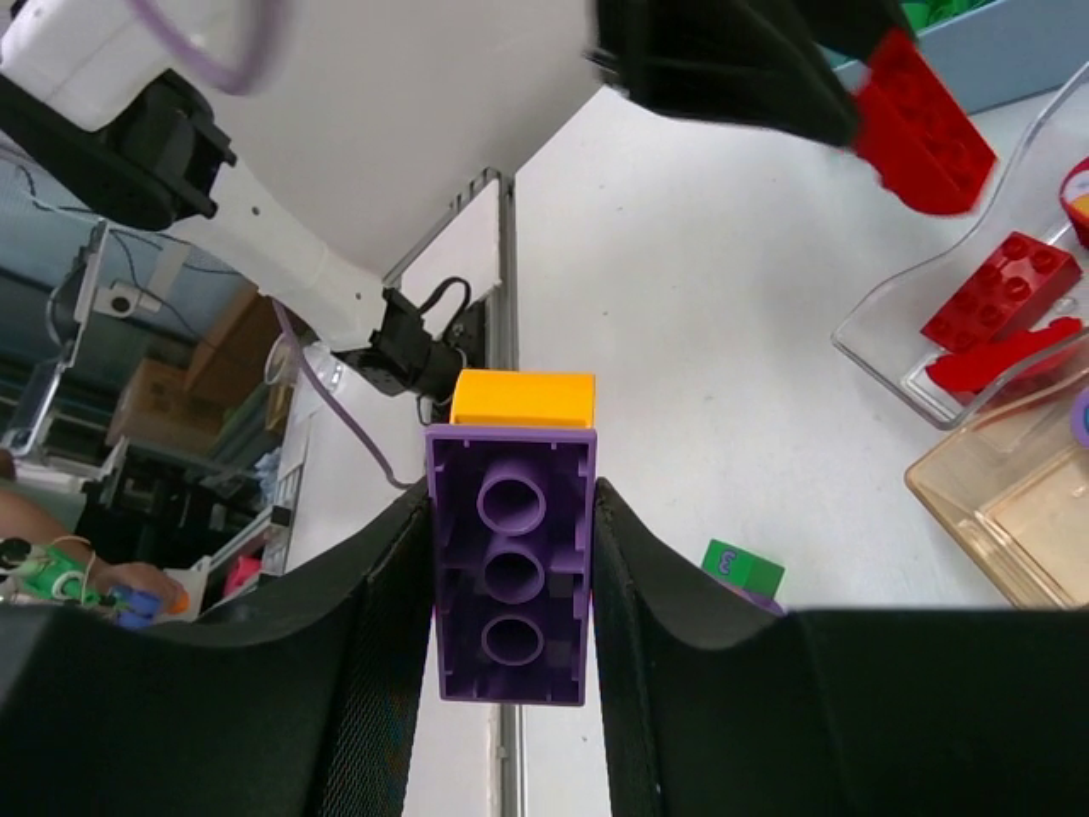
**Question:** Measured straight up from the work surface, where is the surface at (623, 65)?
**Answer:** 234 mm

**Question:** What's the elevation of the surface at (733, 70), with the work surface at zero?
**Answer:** 211 mm

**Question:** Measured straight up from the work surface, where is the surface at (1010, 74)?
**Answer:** 27 mm

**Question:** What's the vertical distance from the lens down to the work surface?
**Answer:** 354 mm

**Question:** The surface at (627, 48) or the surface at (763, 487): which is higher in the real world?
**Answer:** the surface at (627, 48)

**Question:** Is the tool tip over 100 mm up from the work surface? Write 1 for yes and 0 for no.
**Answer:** 1

